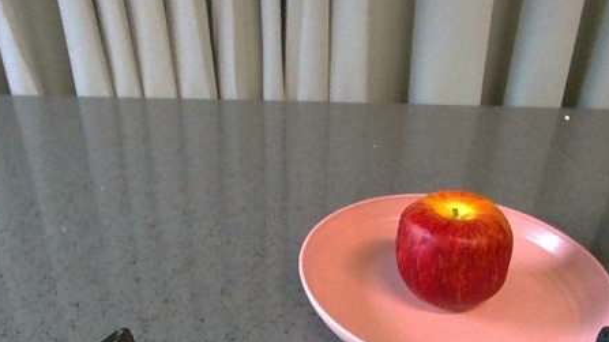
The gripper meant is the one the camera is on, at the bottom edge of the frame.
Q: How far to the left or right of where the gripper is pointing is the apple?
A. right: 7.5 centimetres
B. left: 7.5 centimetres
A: A
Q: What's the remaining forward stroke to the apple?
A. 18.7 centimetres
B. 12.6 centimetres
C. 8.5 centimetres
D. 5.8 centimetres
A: A
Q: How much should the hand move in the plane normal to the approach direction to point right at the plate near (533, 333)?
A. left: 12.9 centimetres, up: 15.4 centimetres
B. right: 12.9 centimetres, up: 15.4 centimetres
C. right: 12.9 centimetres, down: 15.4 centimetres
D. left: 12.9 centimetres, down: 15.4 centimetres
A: C
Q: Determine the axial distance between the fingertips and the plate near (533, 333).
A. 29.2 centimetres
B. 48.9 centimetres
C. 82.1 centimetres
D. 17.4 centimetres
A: D
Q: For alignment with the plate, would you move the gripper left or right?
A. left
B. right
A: B
